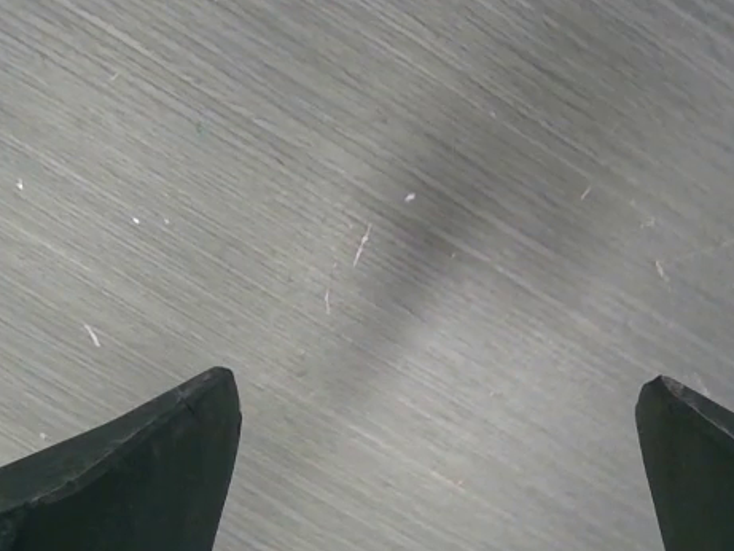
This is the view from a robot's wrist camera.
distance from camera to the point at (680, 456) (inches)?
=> approx. 4.5 inches
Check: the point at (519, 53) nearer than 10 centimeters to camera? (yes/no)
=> no
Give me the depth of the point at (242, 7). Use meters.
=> approx. 0.248 meters
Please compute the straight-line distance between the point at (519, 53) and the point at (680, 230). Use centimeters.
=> approx. 8.5 centimeters
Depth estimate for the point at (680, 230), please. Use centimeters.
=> approx. 23.8 centimeters
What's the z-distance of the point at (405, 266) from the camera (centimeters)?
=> approx. 25.8 centimeters
